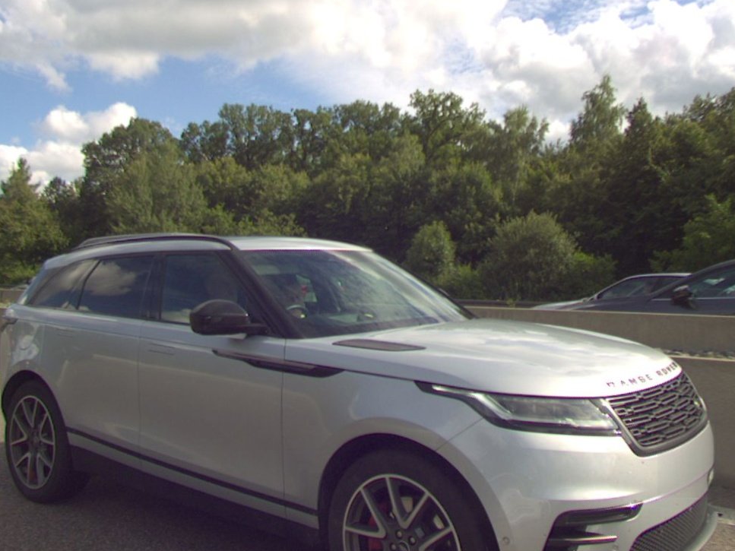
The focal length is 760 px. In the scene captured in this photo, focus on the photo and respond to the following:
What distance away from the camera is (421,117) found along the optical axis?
7988cm

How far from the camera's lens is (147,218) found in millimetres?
58114

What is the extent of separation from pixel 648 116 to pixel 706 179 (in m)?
6.22

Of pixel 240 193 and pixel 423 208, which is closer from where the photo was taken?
pixel 423 208

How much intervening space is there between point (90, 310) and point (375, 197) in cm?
5466

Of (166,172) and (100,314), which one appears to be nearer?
(100,314)

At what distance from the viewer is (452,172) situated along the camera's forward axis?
5528 cm

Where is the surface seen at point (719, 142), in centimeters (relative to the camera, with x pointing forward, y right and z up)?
(4214, 1907, 706)

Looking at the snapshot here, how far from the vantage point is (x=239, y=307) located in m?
6.01

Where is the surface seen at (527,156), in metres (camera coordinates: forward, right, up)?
(58.49, 12.12, 8.90)

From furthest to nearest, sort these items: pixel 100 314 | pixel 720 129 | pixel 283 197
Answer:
pixel 283 197 → pixel 720 129 → pixel 100 314

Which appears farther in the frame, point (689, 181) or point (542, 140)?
point (542, 140)

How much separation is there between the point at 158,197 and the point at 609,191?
36050 millimetres

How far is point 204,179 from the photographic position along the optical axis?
73455 millimetres

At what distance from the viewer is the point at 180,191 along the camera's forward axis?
5986 centimetres

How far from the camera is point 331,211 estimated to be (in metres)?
60.7

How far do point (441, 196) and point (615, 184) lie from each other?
12.2 metres

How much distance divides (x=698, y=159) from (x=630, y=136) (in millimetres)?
12873

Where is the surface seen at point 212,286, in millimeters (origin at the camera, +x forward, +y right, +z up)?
(6201, -1285, -85)

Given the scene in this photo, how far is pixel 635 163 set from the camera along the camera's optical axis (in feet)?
149

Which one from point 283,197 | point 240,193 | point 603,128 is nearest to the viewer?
point 603,128

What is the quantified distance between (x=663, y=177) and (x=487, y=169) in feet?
50.5

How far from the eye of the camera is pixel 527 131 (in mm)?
58602
